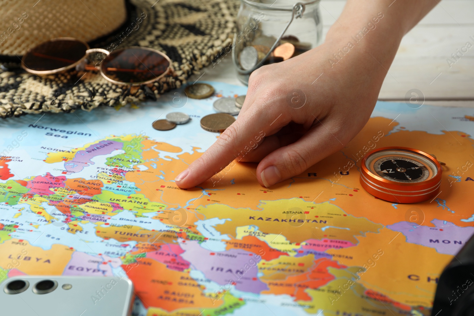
How big is the round sunglasses lens located at [134, 65] along its longest side? A rough figure will do. ~6 cm
Longest visible extent of the gold sunglasses frame located at [95, 67]? A rough figure will do. ~13 cm
I'm curious how long the sunglasses located at [108, 66] is. A rough figure will do. ~13 cm
Kindly provide the distance between the gold sunglasses frame located at [95, 67] and the round sunglasses lens located at [134, 65]. A rough figure will do. ~4 cm
What distance separates the sunglasses located at [108, 66] from the camera? A rough figure will do. ~47 cm
